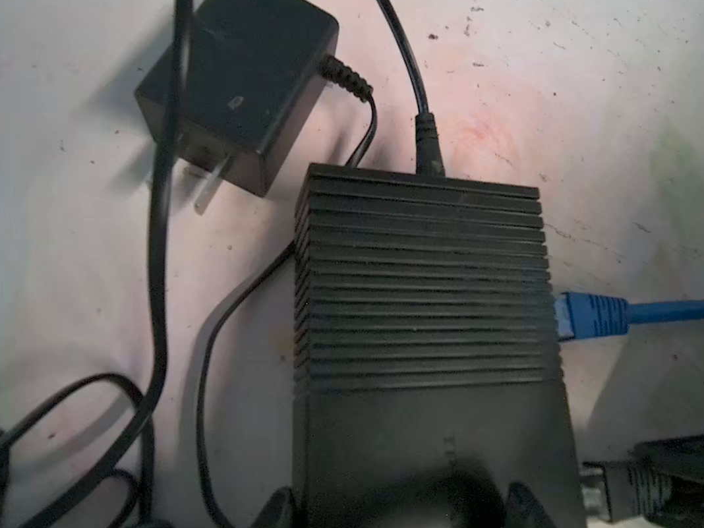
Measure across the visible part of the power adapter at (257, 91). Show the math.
Actual span ≈ 5.4 cm
Endpoints: (212, 171), (308, 2)
Span in pixels = √((308 - 212)² + (171 - 2)²) = 194 px
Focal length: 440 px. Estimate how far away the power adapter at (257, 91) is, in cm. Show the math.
Depth = focal length · actual span / span in pixels = 440 · 5.4 / 194 = 12.2 cm
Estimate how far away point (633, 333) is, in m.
0.157
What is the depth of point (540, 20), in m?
0.194
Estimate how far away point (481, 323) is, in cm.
10.9
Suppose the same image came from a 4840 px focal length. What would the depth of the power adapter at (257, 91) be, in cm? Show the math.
Depth = focal length · actual span / span in pixels = 4840 · 5.4 / 194 = 134.7 cm
